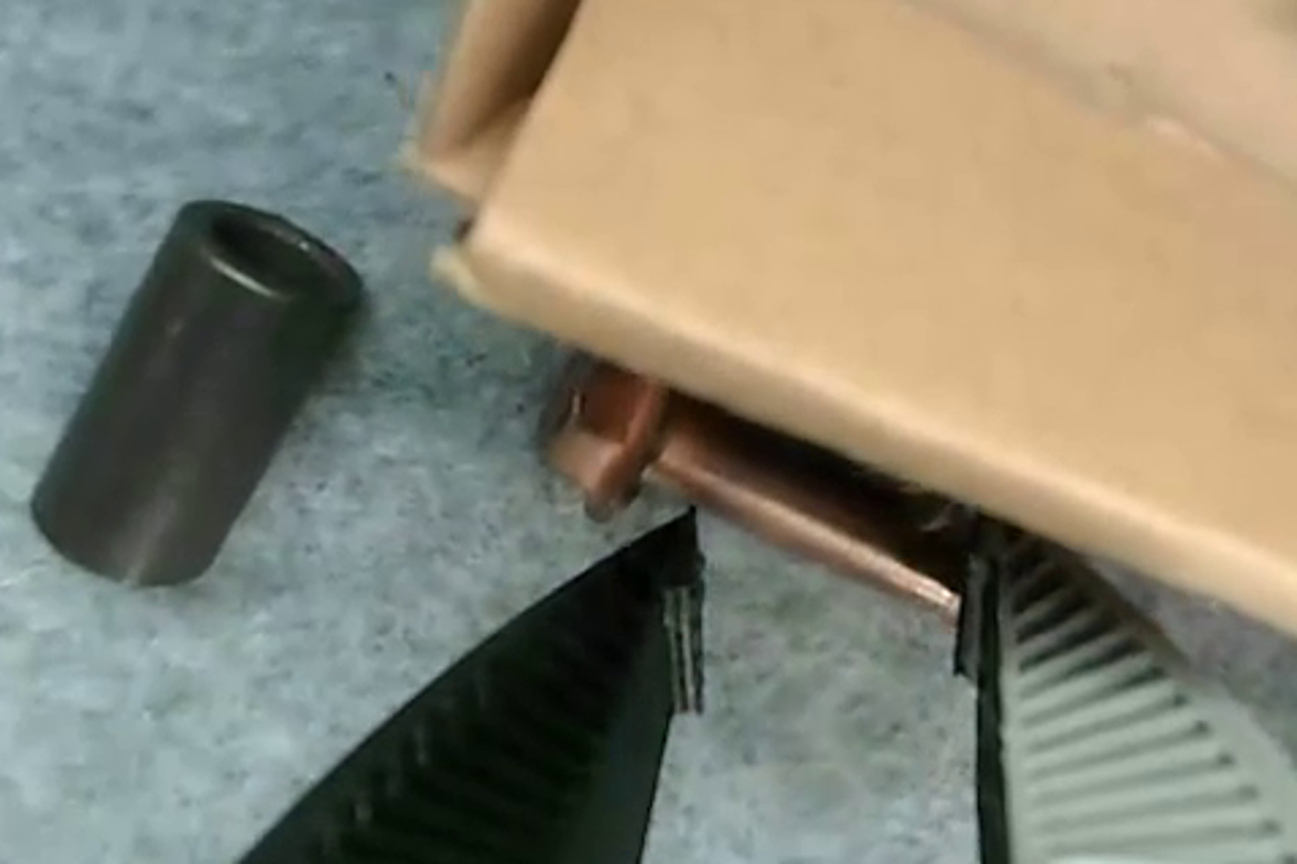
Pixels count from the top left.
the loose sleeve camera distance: 0.11 m
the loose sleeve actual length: 0.04 m
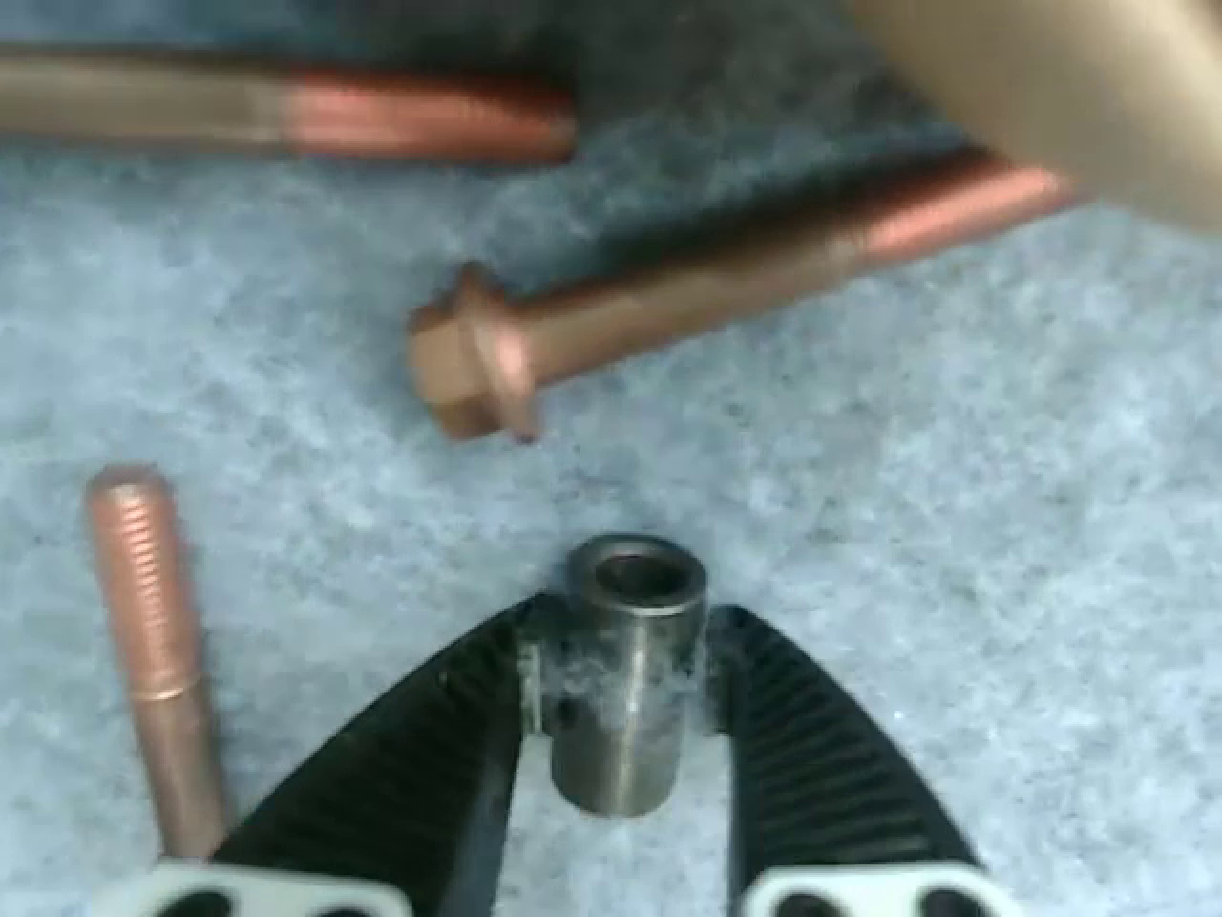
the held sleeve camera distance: 0.10 m
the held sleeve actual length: 0.04 m
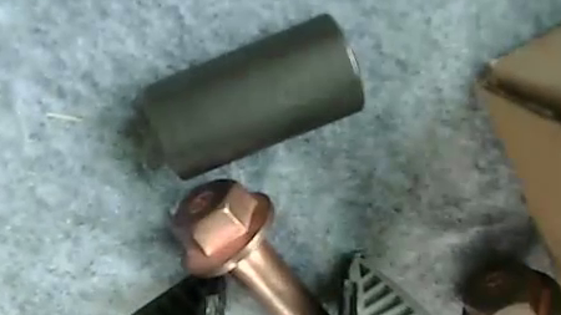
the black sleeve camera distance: 0.09 m
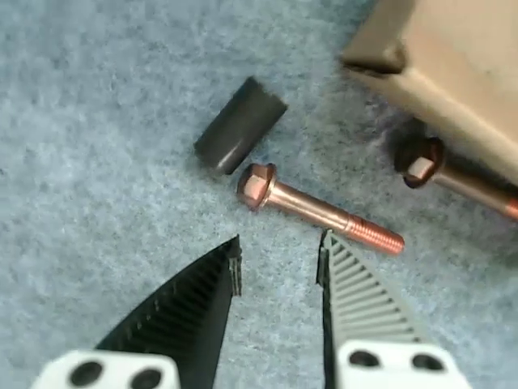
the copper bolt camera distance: 0.15 m
